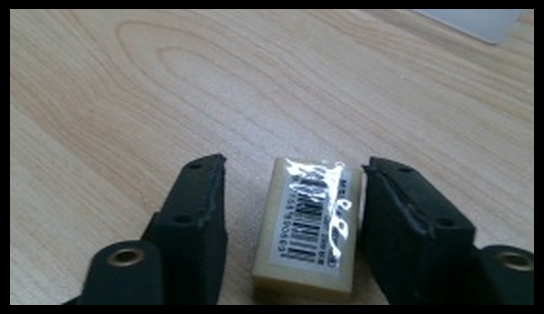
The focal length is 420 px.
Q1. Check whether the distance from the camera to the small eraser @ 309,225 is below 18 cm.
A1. Yes.

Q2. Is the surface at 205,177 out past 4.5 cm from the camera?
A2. Yes.

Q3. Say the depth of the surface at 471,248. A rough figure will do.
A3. 7 cm, roughly.

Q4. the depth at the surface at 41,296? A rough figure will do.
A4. Around 10 cm.

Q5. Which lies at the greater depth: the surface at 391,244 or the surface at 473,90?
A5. That's the surface at 473,90.

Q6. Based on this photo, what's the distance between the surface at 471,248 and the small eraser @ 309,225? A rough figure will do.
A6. approx 4 cm

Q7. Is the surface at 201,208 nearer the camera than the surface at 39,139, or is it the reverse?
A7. The surface at 201,208 is the nearer one.

